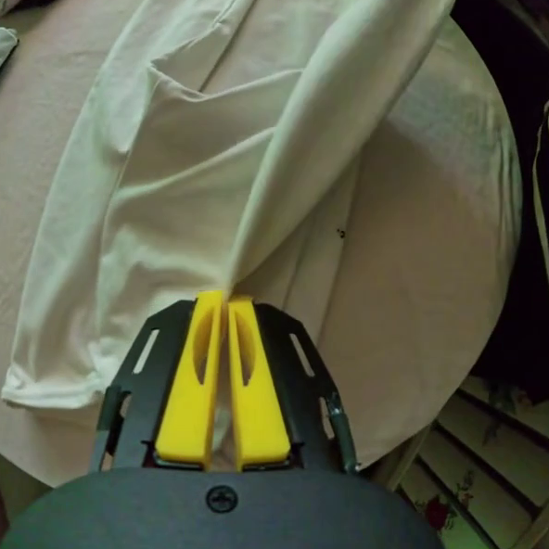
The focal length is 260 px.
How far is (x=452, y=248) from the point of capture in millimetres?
220

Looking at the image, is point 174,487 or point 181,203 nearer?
point 174,487

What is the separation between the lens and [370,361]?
8.20 inches

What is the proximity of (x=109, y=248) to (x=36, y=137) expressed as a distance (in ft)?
0.567

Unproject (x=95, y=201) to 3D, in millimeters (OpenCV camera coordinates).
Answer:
(-151, -67, 184)

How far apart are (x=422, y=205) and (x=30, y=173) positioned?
38.2 cm

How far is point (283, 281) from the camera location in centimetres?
18.7

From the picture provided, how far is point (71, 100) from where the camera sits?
0.597 feet

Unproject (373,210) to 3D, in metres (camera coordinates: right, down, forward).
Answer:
(0.083, -0.054, 0.210)

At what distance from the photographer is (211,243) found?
188 millimetres

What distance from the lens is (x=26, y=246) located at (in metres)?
0.175

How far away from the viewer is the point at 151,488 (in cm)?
3.8

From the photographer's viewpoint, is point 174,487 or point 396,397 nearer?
point 174,487

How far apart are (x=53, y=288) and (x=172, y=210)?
133mm

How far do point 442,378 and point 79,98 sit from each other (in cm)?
46.3

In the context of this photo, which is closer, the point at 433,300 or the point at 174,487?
the point at 174,487

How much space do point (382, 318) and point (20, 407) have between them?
35.4 centimetres

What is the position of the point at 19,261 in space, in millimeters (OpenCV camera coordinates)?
(-246, -19, 173)

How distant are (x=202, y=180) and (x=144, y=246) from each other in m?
0.068

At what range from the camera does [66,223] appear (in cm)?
18.0

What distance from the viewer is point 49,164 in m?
0.179
